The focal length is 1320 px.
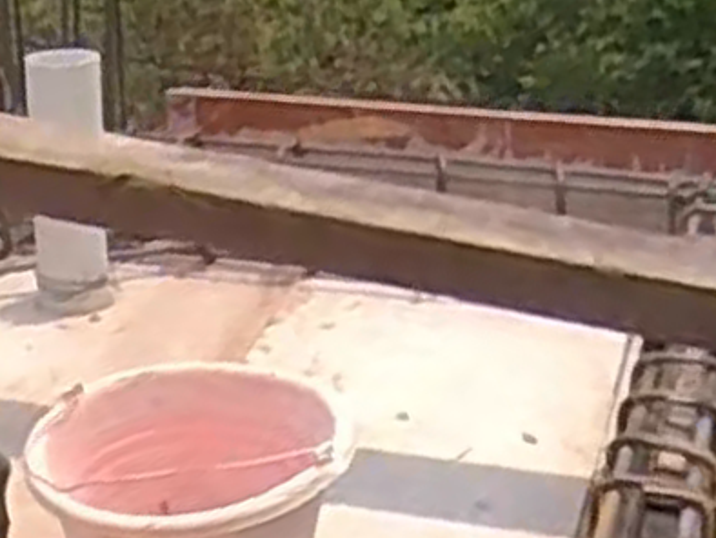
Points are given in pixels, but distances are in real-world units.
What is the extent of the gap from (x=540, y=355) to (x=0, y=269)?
0.685m

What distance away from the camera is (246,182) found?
1.198 meters

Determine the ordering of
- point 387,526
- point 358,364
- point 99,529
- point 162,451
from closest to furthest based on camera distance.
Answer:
point 99,529
point 162,451
point 387,526
point 358,364

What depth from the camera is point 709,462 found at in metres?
0.931

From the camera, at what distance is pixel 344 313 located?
159.5 cm

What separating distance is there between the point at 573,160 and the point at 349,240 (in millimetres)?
555

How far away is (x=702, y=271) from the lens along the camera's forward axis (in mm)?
1105

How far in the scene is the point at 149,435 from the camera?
103.5 centimetres

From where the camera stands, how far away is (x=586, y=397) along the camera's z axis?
1.312 meters

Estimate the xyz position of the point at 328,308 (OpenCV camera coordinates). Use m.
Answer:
(-0.037, 0.048, 1.614)

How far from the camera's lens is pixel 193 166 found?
1228mm

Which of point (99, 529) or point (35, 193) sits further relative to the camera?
point (35, 193)

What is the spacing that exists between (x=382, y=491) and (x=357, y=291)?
1.564ft

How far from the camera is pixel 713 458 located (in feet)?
3.063

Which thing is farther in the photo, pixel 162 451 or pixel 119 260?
pixel 119 260

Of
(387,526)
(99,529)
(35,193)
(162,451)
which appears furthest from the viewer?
(35,193)

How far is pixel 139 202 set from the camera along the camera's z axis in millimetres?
1194

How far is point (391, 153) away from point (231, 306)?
287 mm

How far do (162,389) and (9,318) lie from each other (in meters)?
0.563

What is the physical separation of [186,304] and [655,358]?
67.5 cm

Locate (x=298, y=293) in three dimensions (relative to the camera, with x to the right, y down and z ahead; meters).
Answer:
(-0.074, 0.030, 1.641)

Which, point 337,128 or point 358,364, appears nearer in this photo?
point 358,364

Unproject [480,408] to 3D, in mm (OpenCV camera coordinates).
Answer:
(124, 141, 1346)
